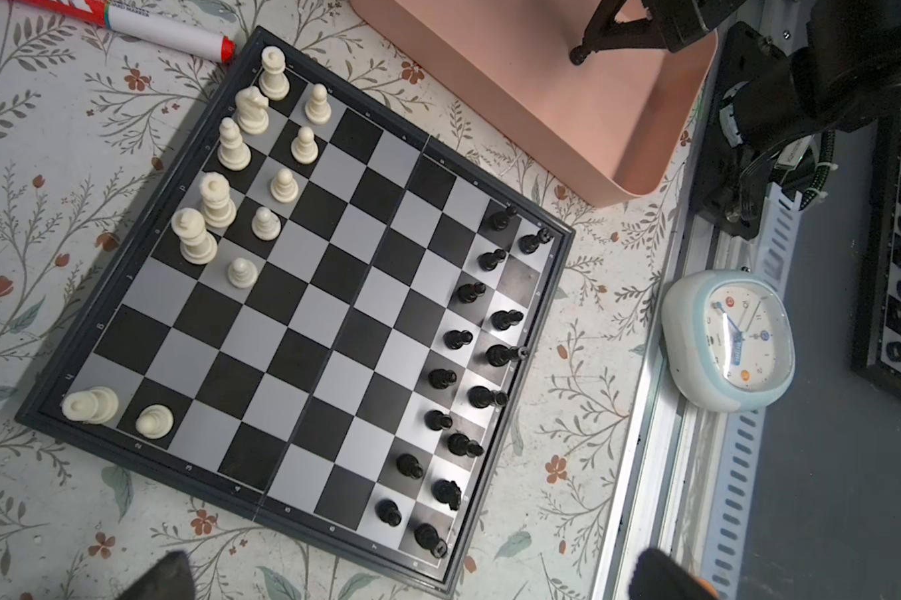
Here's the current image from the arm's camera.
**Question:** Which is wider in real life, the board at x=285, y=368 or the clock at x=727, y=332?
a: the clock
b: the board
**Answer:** b

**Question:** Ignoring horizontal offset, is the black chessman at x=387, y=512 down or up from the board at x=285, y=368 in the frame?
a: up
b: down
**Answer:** b

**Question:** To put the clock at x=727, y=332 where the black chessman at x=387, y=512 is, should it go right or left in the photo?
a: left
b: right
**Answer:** a

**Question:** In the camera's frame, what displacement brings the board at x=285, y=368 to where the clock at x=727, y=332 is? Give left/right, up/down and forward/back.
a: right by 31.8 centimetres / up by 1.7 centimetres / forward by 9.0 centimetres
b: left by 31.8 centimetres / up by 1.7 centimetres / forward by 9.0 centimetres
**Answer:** a

